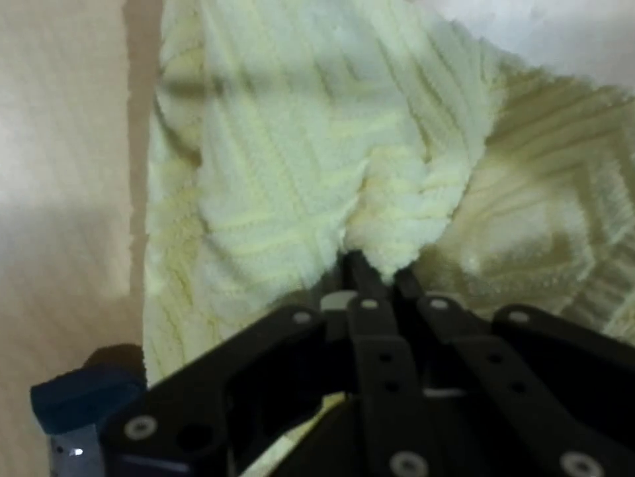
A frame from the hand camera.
distance camera the spot at (132, 352)
Roughly is fine.
Answer:
approximately 0.21 m
At what distance from the camera does the spot at (454, 152) appear? Roughly is fine.
Answer:
approximately 0.19 m
Report the depth value at the spot at (382, 24). Roughly is fine.
Answer:
approximately 0.18 m
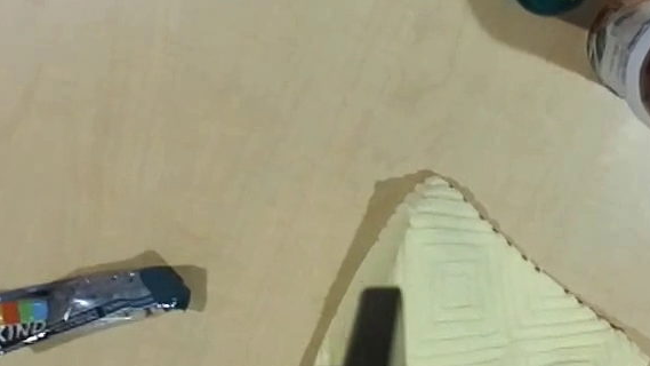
distance camera the spot at (229, 347)
Roughly is fine.
Answer:
approximately 0.64 m
At what distance from the camera does the spot at (193, 144) appear? Roughly is fine.
Answer:
approximately 0.60 m
Report the depth value at the spot at (463, 72). Roughly is fine.
Answer:
approximately 0.56 m
